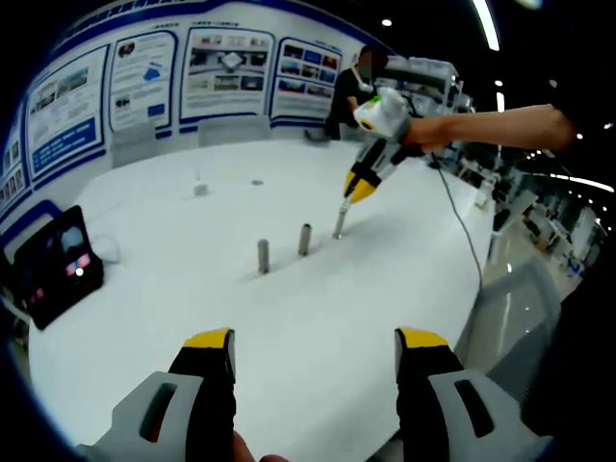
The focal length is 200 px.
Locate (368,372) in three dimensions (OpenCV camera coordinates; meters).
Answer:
(0.066, 0.158, 0.192)

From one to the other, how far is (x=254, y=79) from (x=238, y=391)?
2392 mm

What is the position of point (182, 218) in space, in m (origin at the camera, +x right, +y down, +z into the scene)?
(-0.274, -0.036, 0.371)

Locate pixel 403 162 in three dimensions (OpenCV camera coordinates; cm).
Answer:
(61.5, -49.0, 119.9)

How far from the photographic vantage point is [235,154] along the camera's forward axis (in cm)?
78.6

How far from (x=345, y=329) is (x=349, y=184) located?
238mm

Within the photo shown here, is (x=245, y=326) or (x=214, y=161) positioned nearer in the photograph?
(x=245, y=326)

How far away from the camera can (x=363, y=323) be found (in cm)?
24.8

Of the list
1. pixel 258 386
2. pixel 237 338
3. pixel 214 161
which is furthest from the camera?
pixel 214 161

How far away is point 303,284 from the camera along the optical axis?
29.2 centimetres

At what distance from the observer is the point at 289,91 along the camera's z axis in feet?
6.396

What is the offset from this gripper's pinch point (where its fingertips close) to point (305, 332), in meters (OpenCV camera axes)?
(-0.010, 0.059, 0.114)

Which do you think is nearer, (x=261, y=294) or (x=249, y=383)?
(x=249, y=383)

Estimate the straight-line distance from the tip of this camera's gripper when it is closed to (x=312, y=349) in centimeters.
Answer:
12.1

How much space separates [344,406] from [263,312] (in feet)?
0.501

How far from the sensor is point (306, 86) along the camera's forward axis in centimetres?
201.9

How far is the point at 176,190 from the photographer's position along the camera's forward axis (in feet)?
1.541

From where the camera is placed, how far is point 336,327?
0.240m

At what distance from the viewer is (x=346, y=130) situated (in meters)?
1.445

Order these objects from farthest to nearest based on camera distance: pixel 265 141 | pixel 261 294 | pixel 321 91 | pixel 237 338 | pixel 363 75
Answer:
1. pixel 321 91
2. pixel 363 75
3. pixel 265 141
4. pixel 261 294
5. pixel 237 338

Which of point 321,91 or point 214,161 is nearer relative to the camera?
point 214,161

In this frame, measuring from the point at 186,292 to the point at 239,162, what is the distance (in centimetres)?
58.5

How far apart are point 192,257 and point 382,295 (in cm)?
31.0

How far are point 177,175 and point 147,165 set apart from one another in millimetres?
296

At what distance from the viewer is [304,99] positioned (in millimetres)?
2126

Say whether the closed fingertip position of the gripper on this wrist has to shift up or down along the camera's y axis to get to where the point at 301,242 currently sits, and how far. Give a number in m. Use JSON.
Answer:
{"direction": "up", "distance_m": 0.048}

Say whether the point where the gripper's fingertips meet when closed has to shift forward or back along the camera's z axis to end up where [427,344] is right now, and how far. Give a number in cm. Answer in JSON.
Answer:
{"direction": "back", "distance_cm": 3.7}
